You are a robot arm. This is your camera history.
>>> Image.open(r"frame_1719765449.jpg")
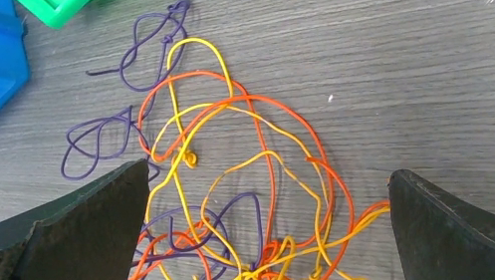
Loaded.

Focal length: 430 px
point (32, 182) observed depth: 0.36 m
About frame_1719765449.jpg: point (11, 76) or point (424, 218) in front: Point (424, 218)
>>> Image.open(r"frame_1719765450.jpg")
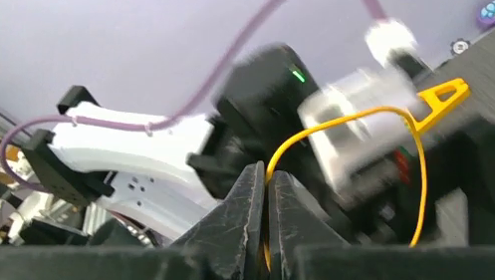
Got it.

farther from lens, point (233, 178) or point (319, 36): Point (319, 36)
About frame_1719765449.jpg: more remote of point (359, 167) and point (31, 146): Point (31, 146)
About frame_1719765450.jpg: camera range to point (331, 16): 0.77 m
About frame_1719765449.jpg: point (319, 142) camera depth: 0.22 m
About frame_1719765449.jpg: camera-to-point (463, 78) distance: 0.19 m
